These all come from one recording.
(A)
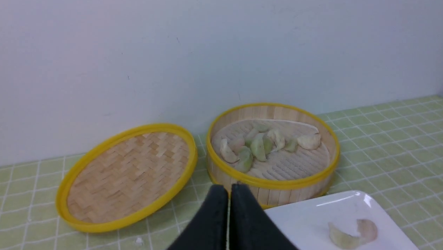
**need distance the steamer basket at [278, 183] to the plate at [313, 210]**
9.2 cm

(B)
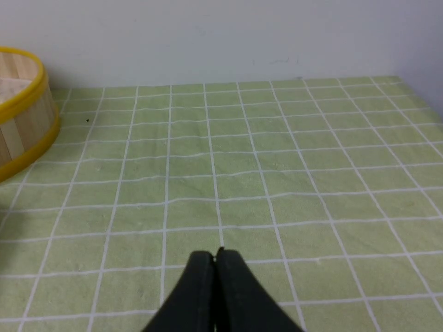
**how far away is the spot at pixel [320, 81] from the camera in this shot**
60.9 cm

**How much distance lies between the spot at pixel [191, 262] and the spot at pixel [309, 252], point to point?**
24.4 cm

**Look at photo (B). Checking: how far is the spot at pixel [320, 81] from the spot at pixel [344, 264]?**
35.2 cm

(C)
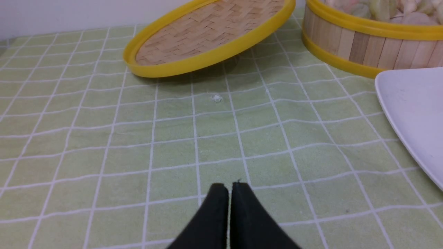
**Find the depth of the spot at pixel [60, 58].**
50.9 cm

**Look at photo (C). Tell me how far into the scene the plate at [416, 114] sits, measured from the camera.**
34.3 cm

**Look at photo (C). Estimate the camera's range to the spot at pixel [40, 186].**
31.1 cm

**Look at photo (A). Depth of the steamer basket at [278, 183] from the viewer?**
52.7 cm

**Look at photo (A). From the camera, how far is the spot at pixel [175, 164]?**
58.3 cm

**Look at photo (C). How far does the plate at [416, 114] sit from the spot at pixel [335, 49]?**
13.5 cm

